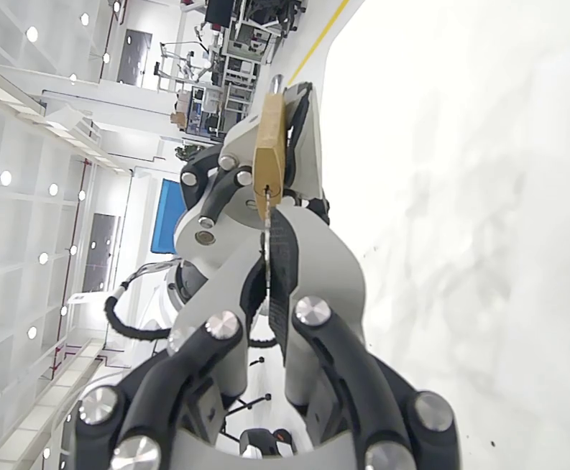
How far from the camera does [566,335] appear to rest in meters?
0.182

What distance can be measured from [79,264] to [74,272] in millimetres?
154

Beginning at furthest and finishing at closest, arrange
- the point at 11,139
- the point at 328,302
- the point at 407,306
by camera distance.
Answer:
the point at 11,139 > the point at 407,306 > the point at 328,302

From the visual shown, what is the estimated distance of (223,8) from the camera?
13.721 ft

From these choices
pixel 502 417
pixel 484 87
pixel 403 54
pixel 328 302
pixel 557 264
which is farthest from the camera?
pixel 403 54

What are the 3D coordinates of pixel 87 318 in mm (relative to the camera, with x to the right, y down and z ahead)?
(-3516, 1493, 5819)

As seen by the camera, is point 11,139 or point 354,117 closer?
point 354,117

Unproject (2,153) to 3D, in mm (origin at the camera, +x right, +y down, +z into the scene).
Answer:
(-3540, -1041, 3864)

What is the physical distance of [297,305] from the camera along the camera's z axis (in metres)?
0.088

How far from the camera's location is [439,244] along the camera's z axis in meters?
0.283

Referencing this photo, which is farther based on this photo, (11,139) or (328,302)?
(11,139)

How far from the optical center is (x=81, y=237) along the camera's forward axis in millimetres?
5813

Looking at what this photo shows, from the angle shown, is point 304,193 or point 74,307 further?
point 74,307

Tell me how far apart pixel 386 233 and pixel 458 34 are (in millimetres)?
182

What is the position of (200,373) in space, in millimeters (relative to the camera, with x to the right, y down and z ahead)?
(-18, 31, 75)

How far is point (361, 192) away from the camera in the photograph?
418 mm

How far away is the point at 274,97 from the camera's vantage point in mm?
145

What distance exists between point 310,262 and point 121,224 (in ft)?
21.682

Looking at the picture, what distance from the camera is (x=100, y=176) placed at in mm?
5960

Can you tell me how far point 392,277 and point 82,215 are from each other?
21.807 feet

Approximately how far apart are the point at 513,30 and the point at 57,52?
239.41 inches

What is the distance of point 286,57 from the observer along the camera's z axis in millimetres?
4489

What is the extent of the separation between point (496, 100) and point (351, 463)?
26.1cm
